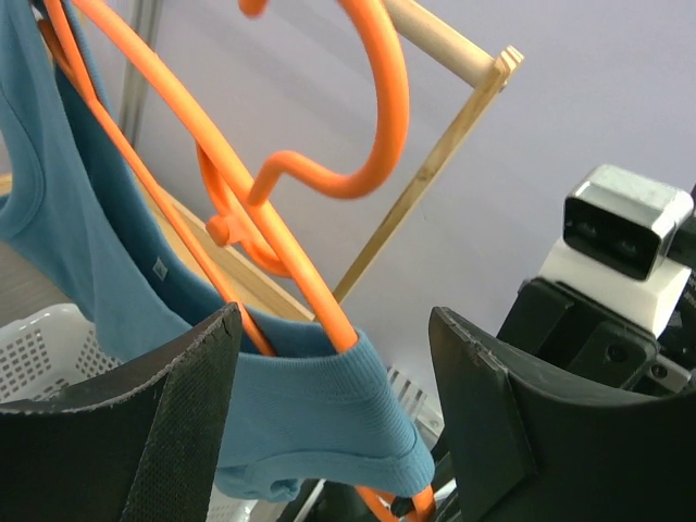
<question>Depth reading at the point at column 273, row 40, in cm? Digits only.</question>
<answer>66.8</answer>
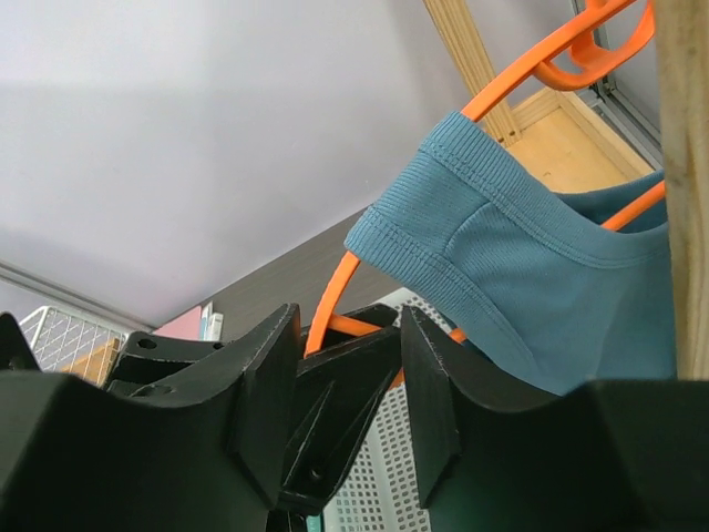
<question>Depth reading at the point at column 444, row 233, in cm? Digits only.</question>
<answer>16.9</answer>
